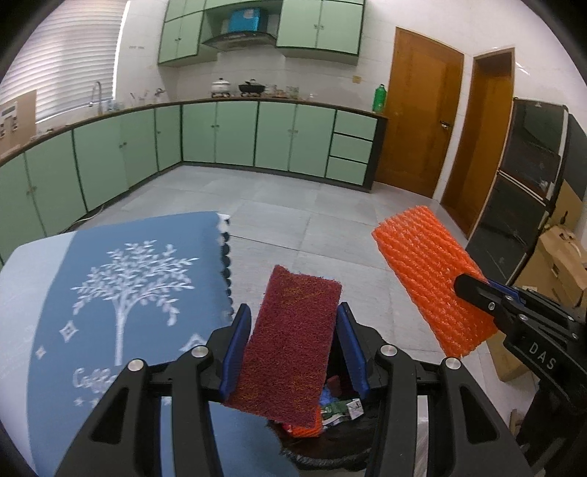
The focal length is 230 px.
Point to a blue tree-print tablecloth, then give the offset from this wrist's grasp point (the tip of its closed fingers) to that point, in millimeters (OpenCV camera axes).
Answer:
[121,286], offset (-232, 14, 104)

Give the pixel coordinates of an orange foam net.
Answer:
[432, 279]

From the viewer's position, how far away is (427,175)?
87.76 inches

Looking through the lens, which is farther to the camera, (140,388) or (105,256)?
(105,256)

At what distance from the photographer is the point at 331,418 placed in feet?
1.495

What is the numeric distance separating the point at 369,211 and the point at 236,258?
1128 millimetres

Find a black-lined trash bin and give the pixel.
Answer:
(330, 455)

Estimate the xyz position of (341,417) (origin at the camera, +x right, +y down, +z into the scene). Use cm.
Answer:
(12.4, 43.9, 45.9)

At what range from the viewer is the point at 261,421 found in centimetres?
16.1

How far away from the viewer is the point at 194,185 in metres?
1.797

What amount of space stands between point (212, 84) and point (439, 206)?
9.437 ft

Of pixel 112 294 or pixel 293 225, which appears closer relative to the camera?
pixel 112 294

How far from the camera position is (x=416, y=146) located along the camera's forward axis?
2086 mm

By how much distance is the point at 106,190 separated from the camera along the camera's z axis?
1.306m

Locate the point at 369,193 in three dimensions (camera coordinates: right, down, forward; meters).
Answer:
(0.734, -0.553, 2.053)

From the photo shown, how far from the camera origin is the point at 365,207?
1771 millimetres

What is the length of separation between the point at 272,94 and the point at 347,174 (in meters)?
1.082

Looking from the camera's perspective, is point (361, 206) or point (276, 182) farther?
point (276, 182)

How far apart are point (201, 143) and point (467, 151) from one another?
9.758ft

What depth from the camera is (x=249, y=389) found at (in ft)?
0.273
